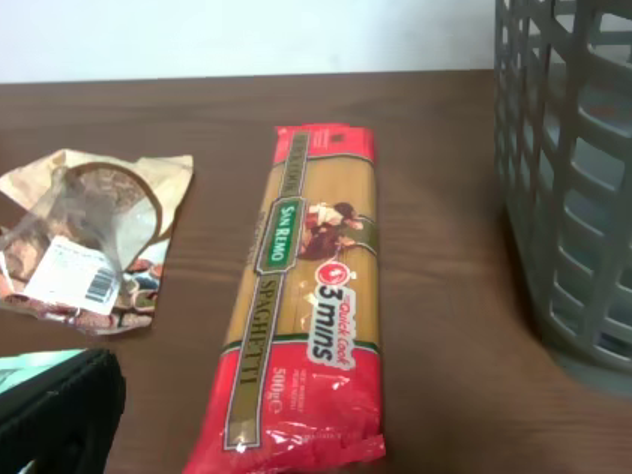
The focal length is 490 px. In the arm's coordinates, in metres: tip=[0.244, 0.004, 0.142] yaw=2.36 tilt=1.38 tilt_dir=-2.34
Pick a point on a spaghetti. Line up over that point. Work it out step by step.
Spaghetti: pixel (312, 308)
Going straight down, the gripper lands: below the image
Offset right in the image ~ -0.028 m
Offset up in the image ~ 0.126 m
Image right, in the arm's axes = (cos(yaw), sin(yaw)) = (cos(2.36), sin(2.36)) = (-0.710, 0.704)
Image up, in the arm's axes = (-sin(yaw), cos(yaw)) = (-0.704, -0.710)
Move = offset right * image right + offset up * image up = -0.028 * (-0.710, 0.704) + 0.126 * (-0.704, -0.710) = (-0.069, -0.109) m
Goal = tip + move = (0.244, 0.004) + (-0.069, -0.109) = (0.175, -0.105) m
Length of the move = sqrt((-0.069)**2 + (-0.109)**2) = 0.129 m
Lined up to begin with (within 0.02 m)? 0.129 >= 0.02, so no
